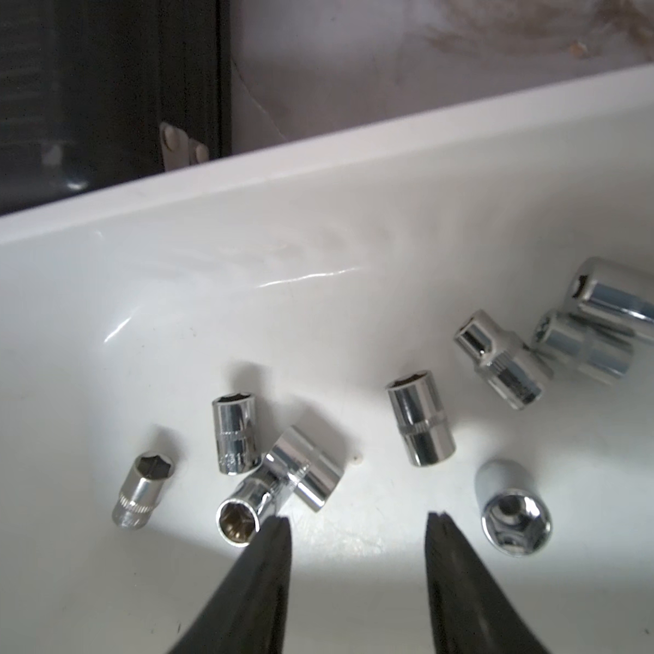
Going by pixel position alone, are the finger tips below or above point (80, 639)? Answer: above
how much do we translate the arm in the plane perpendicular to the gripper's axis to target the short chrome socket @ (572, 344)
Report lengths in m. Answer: right by 0.063 and up by 0.034
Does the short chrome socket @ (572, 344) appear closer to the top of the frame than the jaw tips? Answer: yes
